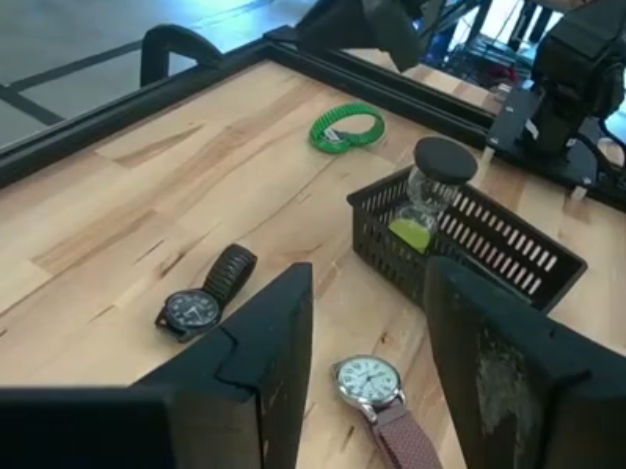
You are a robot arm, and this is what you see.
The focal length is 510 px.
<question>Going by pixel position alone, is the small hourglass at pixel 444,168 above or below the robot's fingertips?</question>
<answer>Above</answer>
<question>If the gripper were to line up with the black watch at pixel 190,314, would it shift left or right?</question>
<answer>Left</answer>
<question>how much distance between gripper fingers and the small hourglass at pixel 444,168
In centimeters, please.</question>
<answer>25.5 cm</answer>
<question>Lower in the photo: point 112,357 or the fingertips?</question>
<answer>Point 112,357</answer>
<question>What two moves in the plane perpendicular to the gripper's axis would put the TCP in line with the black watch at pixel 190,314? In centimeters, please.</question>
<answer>Left 9.5 cm / down 12.2 cm</answer>
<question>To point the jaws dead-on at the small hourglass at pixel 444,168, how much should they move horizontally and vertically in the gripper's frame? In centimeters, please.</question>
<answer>Right 6.9 cm / down 5.0 cm</answer>
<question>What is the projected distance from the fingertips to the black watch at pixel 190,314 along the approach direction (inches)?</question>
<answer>6.7 in</answer>
